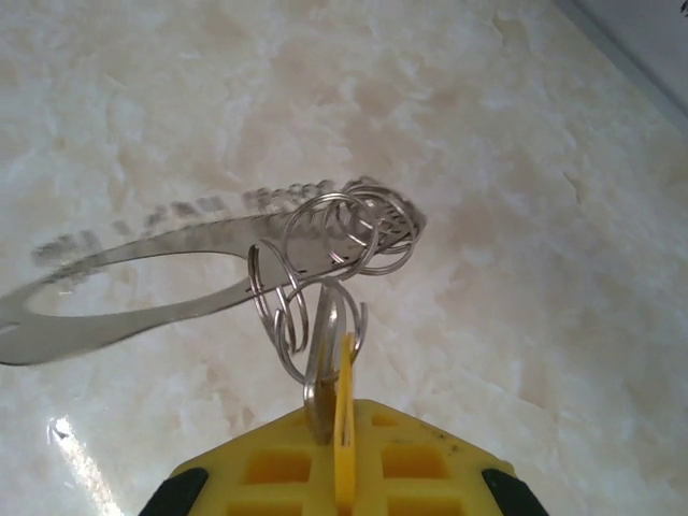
Point (448,439) is less than 60 millimeters from camera, true? (Y/N)

N

How far away does point (593,119) sit from the point where this was shot?

Depth: 361 millimeters.

How far from the camera would you say point (243,287) is?

It's about 307 millimeters away.

Tell me how far into the scene point (449,101) sits, measured from the camera.

It's roughly 357 millimeters from the lens.

